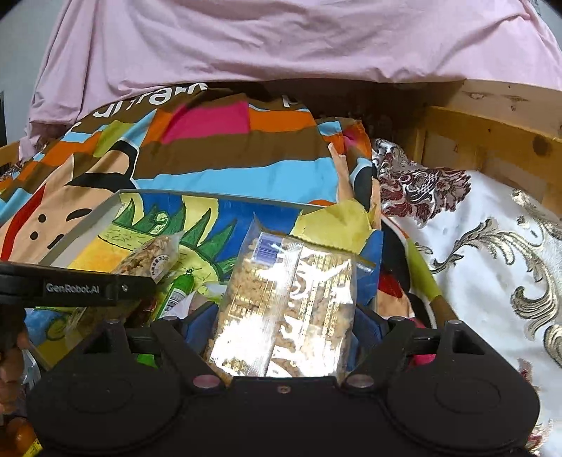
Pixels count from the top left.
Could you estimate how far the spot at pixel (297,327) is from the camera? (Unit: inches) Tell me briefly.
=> The distance between the lens and the spot at pixel (297,327) is 4.6 inches.
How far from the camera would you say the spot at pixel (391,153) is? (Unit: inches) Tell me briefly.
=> Looking through the camera, the spot at pixel (391,153) is about 15.1 inches away.
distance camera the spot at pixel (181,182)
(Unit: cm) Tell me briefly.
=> The spot at pixel (181,182) sits 35.0 centimeters from the camera.
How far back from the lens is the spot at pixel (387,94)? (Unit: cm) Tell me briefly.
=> The spot at pixel (387,94) lies at roughly 55.3 centimeters from the camera.
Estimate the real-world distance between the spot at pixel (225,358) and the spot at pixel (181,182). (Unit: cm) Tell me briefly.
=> Going straight from the spot at pixel (225,358) to the spot at pixel (181,182) covers 30.7 centimeters.
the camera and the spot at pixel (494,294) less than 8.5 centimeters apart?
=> No
